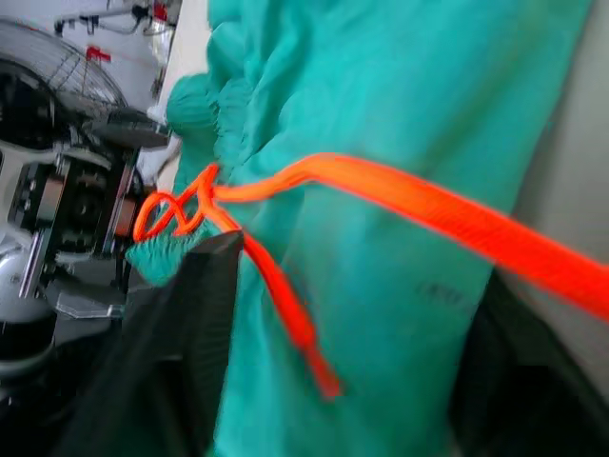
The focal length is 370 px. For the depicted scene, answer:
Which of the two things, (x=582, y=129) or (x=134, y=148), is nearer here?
(x=582, y=129)

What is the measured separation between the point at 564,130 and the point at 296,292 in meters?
0.063

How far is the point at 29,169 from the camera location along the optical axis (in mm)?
183

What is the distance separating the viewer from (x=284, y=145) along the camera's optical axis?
0.120 meters

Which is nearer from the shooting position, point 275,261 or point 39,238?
point 275,261

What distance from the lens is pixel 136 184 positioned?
0.211 meters

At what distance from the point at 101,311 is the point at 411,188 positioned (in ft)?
0.535

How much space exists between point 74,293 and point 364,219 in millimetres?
165

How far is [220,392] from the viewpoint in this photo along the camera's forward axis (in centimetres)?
7.4

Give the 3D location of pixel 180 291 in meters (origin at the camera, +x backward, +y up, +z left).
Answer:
(-0.071, -0.012, 0.024)

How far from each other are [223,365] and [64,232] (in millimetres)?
164

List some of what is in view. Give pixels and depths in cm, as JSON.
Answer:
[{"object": "drawstring", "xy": [448, 214], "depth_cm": 6.2}]

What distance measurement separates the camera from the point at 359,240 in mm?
69

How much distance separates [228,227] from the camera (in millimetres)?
117

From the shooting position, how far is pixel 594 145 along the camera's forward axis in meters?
0.067

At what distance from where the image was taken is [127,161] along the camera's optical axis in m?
0.207

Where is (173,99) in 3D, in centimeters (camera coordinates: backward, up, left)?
(-21.1, 7.2, 7.4)
